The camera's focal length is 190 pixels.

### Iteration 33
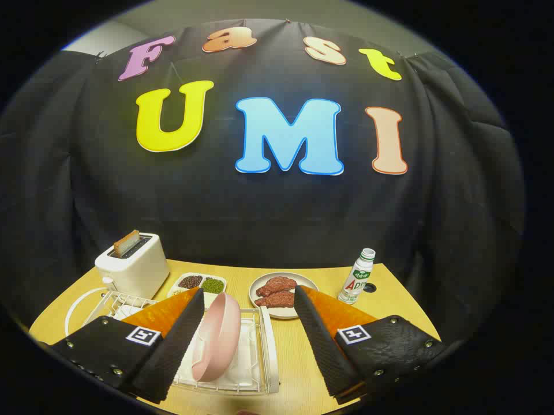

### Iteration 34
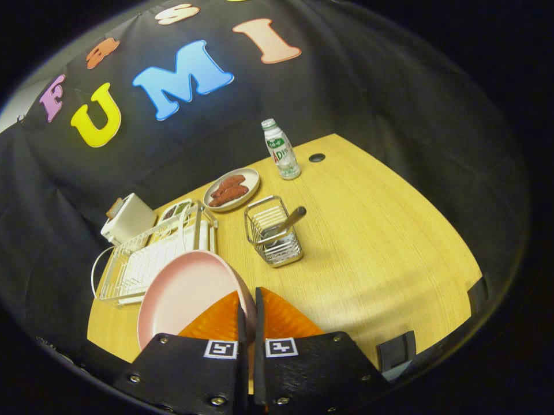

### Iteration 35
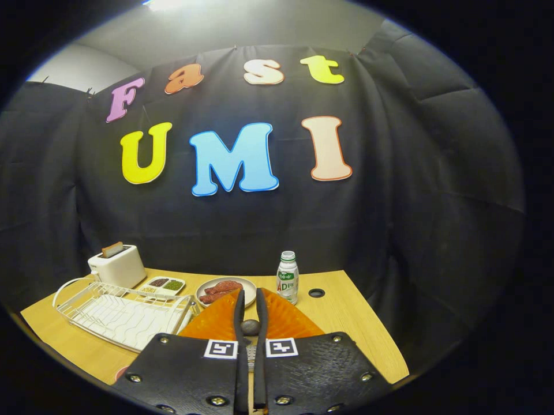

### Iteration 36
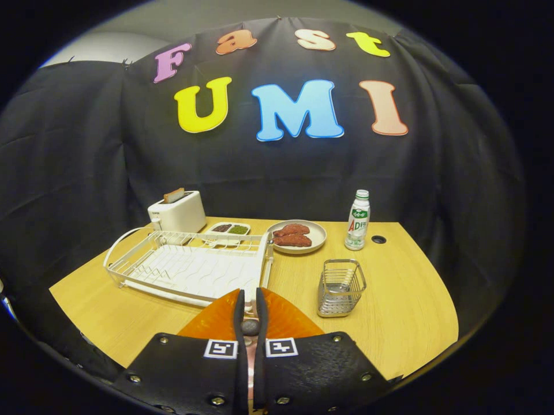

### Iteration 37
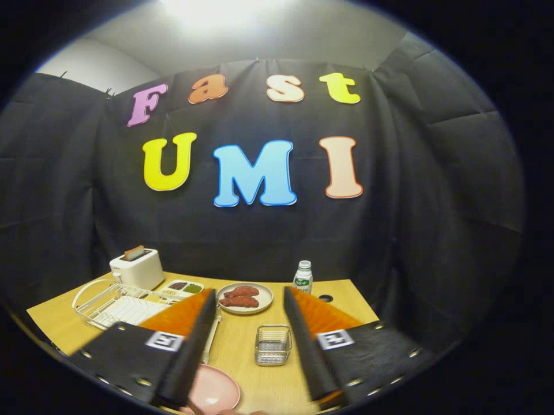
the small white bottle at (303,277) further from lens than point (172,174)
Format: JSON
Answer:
{"result": false}
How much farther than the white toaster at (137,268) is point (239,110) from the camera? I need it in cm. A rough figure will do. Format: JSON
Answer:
{"result_cm": 25}
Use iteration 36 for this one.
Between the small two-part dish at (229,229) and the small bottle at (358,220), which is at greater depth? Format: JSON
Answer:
{"result": "small two-part dish"}
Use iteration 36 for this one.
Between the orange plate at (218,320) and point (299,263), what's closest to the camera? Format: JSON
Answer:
{"result": "orange plate at (218,320)"}
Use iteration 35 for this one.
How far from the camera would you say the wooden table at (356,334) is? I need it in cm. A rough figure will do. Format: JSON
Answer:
{"result_cm": 32}
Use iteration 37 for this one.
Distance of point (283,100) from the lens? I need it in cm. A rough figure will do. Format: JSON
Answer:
{"result_cm": 73}
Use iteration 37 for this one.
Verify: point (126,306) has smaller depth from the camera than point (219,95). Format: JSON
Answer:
{"result": true}
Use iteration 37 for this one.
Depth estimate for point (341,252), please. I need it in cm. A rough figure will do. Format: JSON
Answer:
{"result_cm": 73}
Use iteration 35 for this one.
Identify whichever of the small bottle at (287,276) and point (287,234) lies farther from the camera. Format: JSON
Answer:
{"result": "point (287,234)"}
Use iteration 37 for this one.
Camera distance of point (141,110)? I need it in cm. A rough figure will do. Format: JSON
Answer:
{"result_cm": 74}
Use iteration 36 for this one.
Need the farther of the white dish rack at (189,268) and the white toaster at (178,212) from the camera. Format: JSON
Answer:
{"result": "white toaster"}
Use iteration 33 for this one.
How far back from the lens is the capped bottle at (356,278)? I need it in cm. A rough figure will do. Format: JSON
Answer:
{"result_cm": 40}
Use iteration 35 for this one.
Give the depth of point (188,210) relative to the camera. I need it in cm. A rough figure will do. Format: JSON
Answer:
{"result_cm": 68}
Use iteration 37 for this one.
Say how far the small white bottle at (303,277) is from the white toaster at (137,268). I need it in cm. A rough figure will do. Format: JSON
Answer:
{"result_cm": 55}
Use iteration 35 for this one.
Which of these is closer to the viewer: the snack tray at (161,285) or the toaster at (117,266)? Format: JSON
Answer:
{"result": "toaster"}
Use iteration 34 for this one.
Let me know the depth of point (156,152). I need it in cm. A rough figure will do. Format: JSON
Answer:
{"result_cm": 61}
